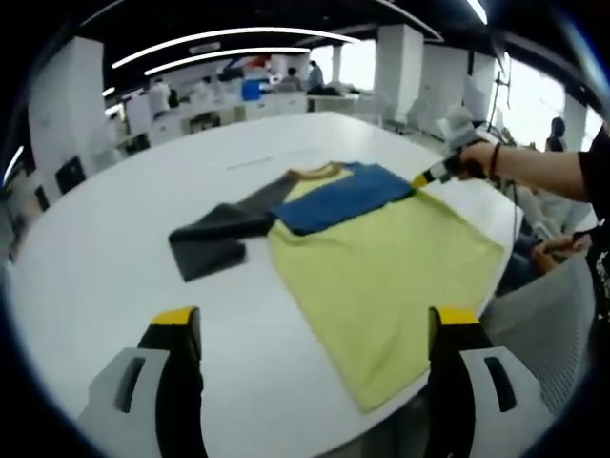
Operator: So how far away from us is the spot at (358, 132) in this picture? Tell me briefly.
Robot: Around 780 millimetres.
Operator: depth of the spot at (360, 108) relative to the spot at (240, 359), how much more
Tell me briefly.
Robot: Looks like 2141 millimetres.
Operator: The spot at (277, 147) is how far from the camera? Tell me briefly.
Robot: I'd estimate 590 millimetres.
Operator: Could you estimate how far the spot at (401, 62) is from the camera? Tell me briefly.
Robot: Approximately 2947 millimetres.
